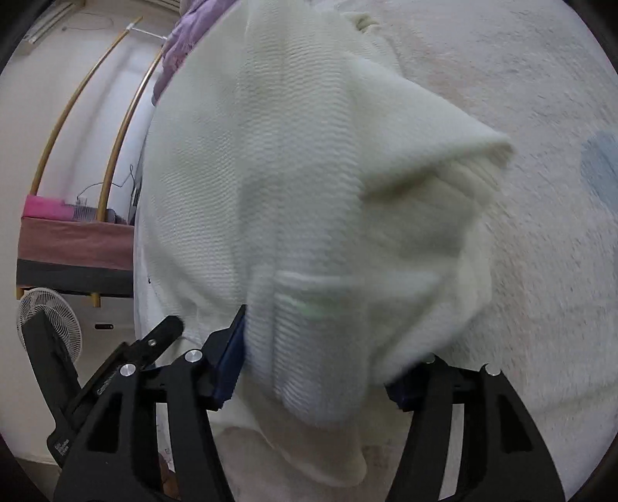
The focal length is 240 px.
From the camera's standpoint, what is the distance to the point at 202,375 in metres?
0.068

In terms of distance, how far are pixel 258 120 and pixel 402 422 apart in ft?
0.532

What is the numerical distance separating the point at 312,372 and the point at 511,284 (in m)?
0.091

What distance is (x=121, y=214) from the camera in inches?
41.73

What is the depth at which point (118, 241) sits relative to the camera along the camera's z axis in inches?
33.87

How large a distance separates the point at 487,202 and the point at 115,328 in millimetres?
1338

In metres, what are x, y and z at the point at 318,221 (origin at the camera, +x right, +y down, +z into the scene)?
(0.003, -0.010, 0.076)

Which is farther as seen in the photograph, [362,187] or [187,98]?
[187,98]

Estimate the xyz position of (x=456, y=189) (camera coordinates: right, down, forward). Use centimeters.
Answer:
(5.7, -2.4, 7.7)

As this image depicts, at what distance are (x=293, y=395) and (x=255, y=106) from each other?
11.9 cm

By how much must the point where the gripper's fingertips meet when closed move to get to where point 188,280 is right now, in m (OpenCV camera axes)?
(-0.081, -0.017, 0.013)

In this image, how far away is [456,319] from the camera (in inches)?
3.10

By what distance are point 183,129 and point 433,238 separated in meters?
0.162

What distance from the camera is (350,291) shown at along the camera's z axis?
75 millimetres

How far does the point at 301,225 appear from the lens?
0.260 ft

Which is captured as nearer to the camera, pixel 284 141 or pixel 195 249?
pixel 284 141

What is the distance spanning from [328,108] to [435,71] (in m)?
0.093

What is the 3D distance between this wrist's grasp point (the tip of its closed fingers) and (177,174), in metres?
0.125

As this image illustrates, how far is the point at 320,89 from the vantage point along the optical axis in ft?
0.244

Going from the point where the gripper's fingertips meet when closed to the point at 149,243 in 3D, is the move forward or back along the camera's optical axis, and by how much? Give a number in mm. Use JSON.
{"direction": "forward", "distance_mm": 50}

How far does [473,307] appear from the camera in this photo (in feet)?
0.263

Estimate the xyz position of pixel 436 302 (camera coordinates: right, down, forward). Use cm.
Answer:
(4.9, 2.0, 8.1)

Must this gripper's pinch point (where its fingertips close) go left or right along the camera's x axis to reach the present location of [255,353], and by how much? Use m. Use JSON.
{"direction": "left", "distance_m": 0.023}

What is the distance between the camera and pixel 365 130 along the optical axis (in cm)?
7.5

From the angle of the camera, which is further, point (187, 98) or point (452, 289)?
point (187, 98)
